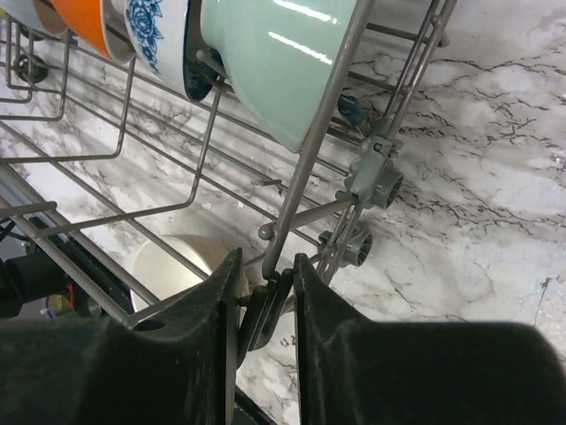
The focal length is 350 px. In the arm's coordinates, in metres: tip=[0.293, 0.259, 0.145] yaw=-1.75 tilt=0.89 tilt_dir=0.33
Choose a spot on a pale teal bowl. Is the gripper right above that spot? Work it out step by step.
Pale teal bowl: pixel (278, 46)
Where the gripper would land: (369, 222)
Error right in the picture ≈ 0.009 m (as if seen from straight overhead; perspective puts the point's pixel left of the landing spot)
Error up in the picture ≈ 0.084 m
Picture right, in the arm's axes = (cos(yaw), sin(yaw)) = (cos(-1.75), sin(-1.75)) = (-0.178, -0.984)
Picture up, in the arm's axes = (-sin(yaw), cos(yaw)) = (0.984, -0.178)
Move = error right * picture right + error up * picture up = 0.009 * (-0.178, -0.984) + 0.084 * (0.984, -0.178) = (0.081, -0.024) m
Target = tip + move = (0.293, 0.259) + (0.081, -0.024) = (0.374, 0.235) m
Distance to move = sqrt(0.081^2 + (-0.024)^2) = 0.084 m
Lined up (within 0.02 m)? 0.084 >= 0.02, so no
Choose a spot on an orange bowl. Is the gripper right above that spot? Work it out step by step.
Orange bowl: pixel (97, 22)
Where the gripper would land: (369, 222)
Error right in the picture ≈ -0.131 m
Error up in the picture ≈ 0.131 m
Picture right, in the arm's axes = (cos(yaw), sin(yaw)) = (cos(-1.75), sin(-1.75)) = (-0.178, -0.984)
Picture up, in the arm's axes = (-sin(yaw), cos(yaw)) = (0.984, -0.178)
Move = error right * picture right + error up * picture up = -0.131 * (-0.178, -0.984) + 0.131 * (0.984, -0.178) = (0.152, 0.106) m
Target = tip + move = (0.293, 0.259) + (0.152, 0.106) = (0.445, 0.365) m
Distance to move = sqrt(0.152^2 + 0.106^2) = 0.185 m
Lined up (within 0.02 m)? 0.185 >= 0.02, so no
